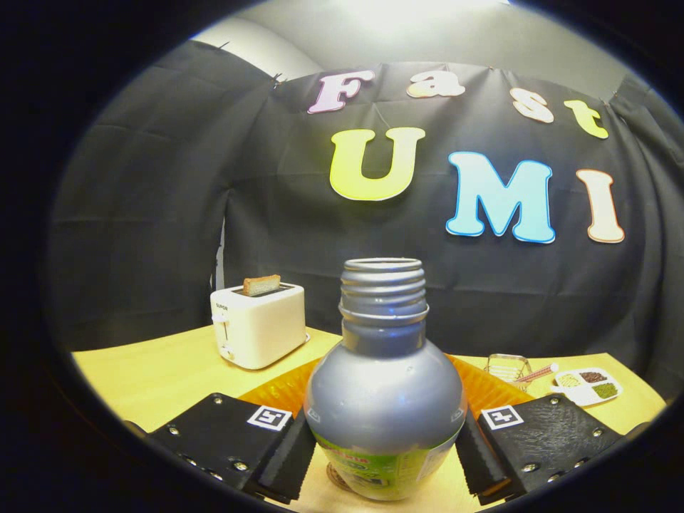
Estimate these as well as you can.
Depth estimate for the orange mat @ (282, 392), please. [millimetres] Leave out the unit.
Answer:
92
The bottle @ (384, 399): less than 100 mm from camera?
Answer:
yes
What's farther from the viewpoint: the white toaster @ (258, 323) or the surface at (530, 155)?
Answer:
surface at (530, 155)
